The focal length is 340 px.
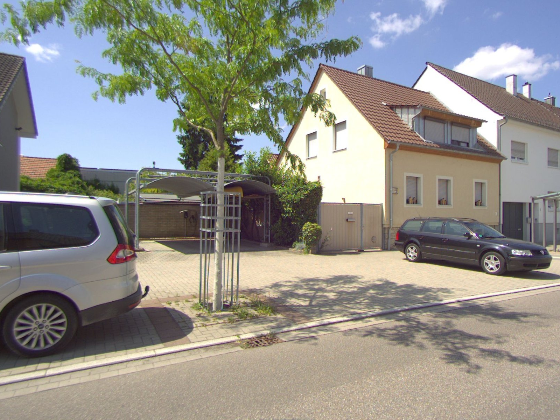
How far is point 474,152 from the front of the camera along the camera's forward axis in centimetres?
1843

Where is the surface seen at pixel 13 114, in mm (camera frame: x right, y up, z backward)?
(-14011, 4809, -18474)

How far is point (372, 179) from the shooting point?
53.5ft

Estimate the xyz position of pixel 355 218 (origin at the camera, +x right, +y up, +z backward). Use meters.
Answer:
(3.33, -0.38, -15.12)

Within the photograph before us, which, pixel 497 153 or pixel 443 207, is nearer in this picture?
pixel 443 207

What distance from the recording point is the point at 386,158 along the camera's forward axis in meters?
15.9

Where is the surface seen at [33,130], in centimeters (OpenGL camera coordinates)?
(-1462, 453, -2083)

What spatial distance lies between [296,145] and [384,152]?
24.8 feet

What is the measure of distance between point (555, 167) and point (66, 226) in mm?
29904

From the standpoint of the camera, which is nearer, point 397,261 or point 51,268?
point 51,268

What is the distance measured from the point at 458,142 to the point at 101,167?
134 ft

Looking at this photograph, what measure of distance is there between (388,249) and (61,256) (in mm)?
13710

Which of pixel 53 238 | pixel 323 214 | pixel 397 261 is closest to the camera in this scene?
pixel 53 238

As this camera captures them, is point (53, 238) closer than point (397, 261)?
Yes

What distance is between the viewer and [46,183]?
28.2 m

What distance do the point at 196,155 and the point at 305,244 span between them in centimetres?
3447

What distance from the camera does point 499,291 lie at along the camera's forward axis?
23.2 ft

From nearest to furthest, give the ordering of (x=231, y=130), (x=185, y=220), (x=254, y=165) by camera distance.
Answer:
(x=231, y=130), (x=254, y=165), (x=185, y=220)

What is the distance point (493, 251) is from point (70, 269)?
31.9 feet

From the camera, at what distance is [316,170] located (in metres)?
20.2

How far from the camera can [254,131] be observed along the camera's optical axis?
658cm

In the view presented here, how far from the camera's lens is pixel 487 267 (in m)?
9.37

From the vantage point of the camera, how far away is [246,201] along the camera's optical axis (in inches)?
706
